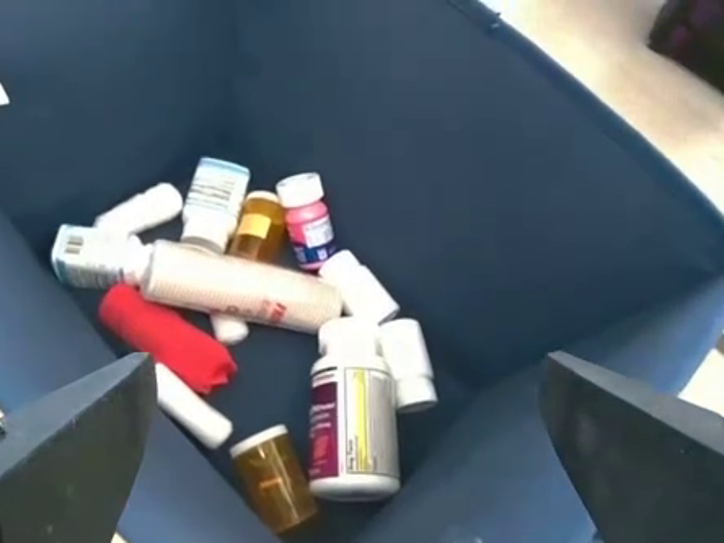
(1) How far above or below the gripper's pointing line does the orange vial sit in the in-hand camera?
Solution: Down 20.2 cm
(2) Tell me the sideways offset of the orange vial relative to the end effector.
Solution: Left 3.5 cm
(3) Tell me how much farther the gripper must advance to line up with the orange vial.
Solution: 21.6 cm
